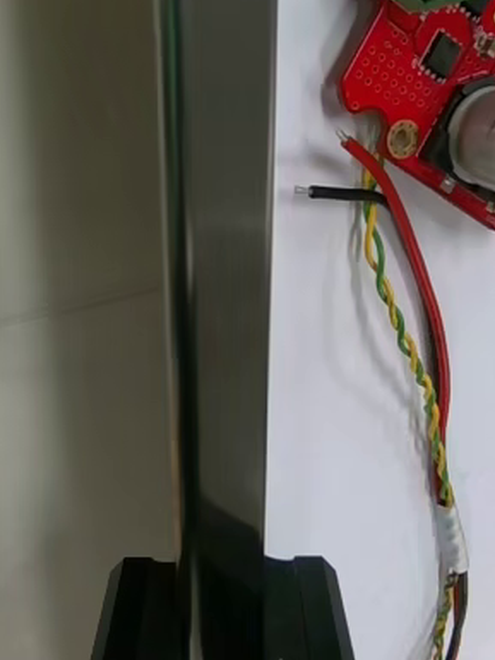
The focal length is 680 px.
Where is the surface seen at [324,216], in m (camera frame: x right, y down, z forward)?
(0.016, -0.023, 0.137)

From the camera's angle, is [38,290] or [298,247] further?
[298,247]

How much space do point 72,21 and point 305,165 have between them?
0.052 m

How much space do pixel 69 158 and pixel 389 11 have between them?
6.3 centimetres

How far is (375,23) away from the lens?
118 mm

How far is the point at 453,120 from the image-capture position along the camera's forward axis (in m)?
0.132

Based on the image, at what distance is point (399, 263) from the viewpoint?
0.503 ft

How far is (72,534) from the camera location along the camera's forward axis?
0.474 feet

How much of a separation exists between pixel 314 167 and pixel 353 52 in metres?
0.023

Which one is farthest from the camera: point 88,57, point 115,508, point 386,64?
point 115,508

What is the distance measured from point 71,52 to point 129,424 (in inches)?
2.85

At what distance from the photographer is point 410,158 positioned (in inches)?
5.27

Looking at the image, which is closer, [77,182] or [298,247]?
[77,182]

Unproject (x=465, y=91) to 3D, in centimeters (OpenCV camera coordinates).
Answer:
(4.3, -4.7, 13.0)

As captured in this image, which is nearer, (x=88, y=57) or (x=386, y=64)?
(x=88, y=57)

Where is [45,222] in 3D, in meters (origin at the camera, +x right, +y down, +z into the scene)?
(-0.034, -0.018, 0.111)

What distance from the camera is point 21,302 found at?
116 mm

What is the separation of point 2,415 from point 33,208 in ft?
0.130

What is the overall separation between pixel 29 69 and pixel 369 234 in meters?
0.077

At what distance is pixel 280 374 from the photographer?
0.152 m

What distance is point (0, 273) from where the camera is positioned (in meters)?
0.112

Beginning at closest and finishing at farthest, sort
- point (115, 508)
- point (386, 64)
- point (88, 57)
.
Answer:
point (88, 57) → point (386, 64) → point (115, 508)

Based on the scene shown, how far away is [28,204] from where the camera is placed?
10.8 cm
